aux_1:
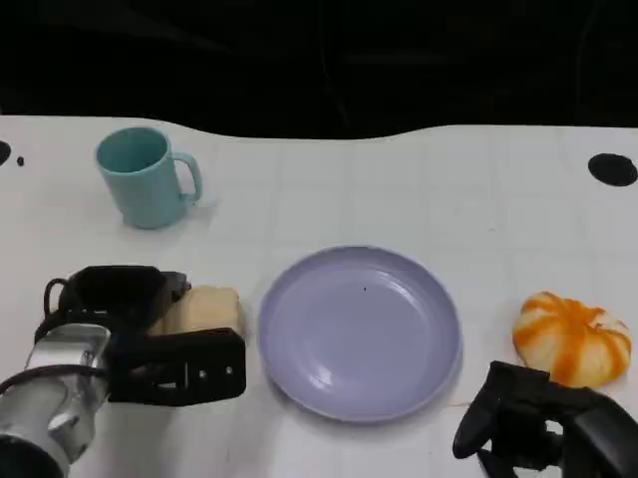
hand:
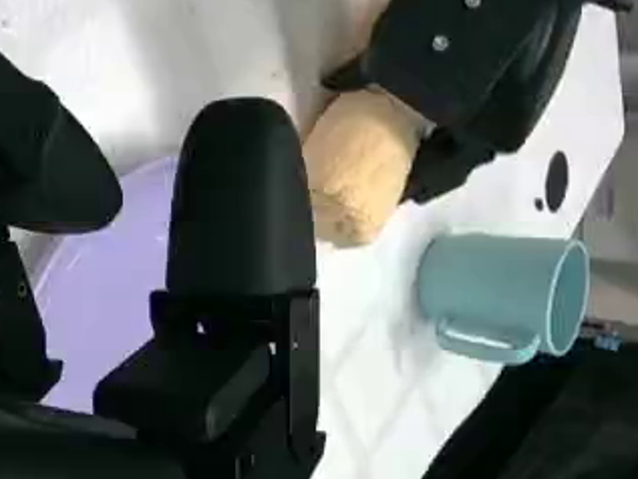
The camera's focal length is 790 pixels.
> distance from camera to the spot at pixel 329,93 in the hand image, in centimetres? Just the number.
44.1
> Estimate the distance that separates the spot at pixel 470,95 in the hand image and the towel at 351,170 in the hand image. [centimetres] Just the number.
7.3
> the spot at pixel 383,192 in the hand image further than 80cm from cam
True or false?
False.
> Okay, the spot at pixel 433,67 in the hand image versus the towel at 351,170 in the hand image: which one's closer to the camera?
spot at pixel 433,67 in the hand image
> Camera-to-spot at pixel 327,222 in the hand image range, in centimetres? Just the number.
40.6
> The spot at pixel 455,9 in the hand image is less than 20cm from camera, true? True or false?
False.
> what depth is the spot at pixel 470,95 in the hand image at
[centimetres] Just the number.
34.0
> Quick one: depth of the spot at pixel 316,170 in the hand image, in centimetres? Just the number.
39.5
